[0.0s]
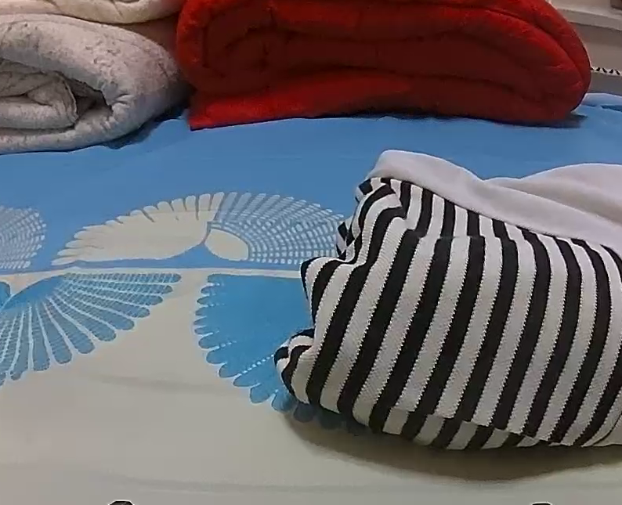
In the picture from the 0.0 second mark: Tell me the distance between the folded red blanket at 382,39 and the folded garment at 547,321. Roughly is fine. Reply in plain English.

Measured point to point, the folded red blanket at 382,39 and the folded garment at 547,321 are 574 mm apart.

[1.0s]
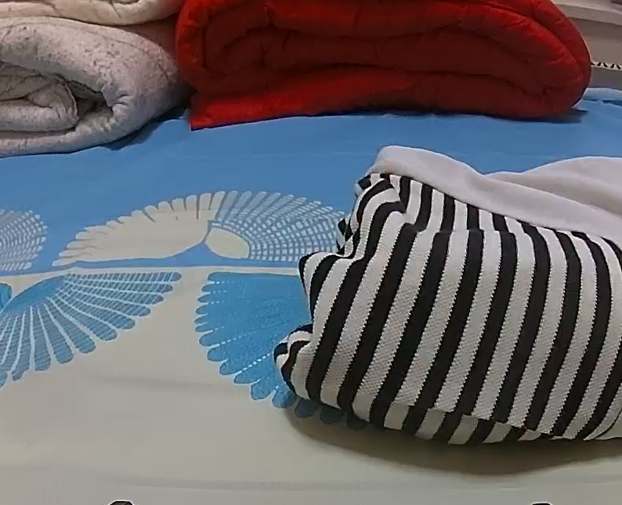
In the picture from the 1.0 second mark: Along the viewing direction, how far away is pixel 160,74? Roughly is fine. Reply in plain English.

Pixel 160,74 appears at a camera distance of 786 mm.

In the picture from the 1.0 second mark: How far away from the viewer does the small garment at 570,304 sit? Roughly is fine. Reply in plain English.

The photo places the small garment at 570,304 at a depth of 244 mm.

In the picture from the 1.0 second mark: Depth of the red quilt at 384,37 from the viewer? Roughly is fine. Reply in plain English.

Relative to the camera, the red quilt at 384,37 sits at a depth of 727 mm.

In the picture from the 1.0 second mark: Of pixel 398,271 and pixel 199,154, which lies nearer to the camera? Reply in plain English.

Measured from the camera, the closer of pixel 398,271 and pixel 199,154 is pixel 398,271.

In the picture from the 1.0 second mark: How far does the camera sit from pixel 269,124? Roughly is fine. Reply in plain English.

As far as I can tell, pixel 269,124 is 768 mm from the camera.

